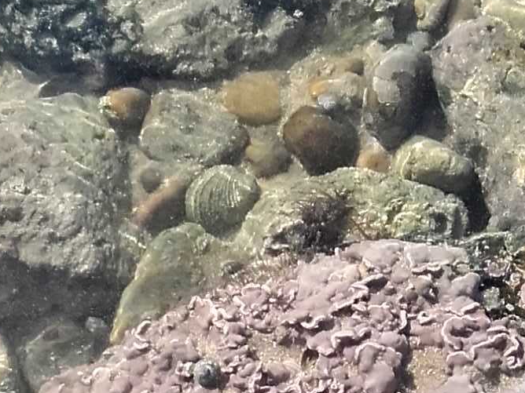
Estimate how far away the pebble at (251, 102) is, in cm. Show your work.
Edge pixels: (220, 97), (283, 97)
Physical size ≈ 4.7 cm
Size in the image = 283 - 220 = 63 px
Focal length ≈ 1680 px
Depth = focal length * physical size / size in the image = 1680 * 4.7 / 63 = 125.3 cm
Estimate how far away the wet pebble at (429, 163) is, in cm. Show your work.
Edge pixels: (394, 155), (475, 181)
Physical size ≈ 5.6 cm
Size in the image = sqrt((475 - 394)^2 + (181 - 155)^2) = 85 px
Depth = focal length * physical size / size in the image = 1680 * 5.6 / 85 = 110.7 cm
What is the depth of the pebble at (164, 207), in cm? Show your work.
Edge pixels: (136, 225), (190, 181)
Physical size ≈ 4.6 cm
Size in the image = sqrt((190 - 136)^2 + (225 - 181)^2) = 70 px
Depth = focal length * physical size / size in the image = 1680 * 4.6 / 70 = 110.4 cm
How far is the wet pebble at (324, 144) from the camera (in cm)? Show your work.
Edge pixels: (280, 137), (358, 137)
Physical size ≈ 5.2 cm
Size in the image = 358 - 280 = 78 px
Depth = focal length * physical size / size in the image = 1680 * 5.2 / 78 = 112.0 cm
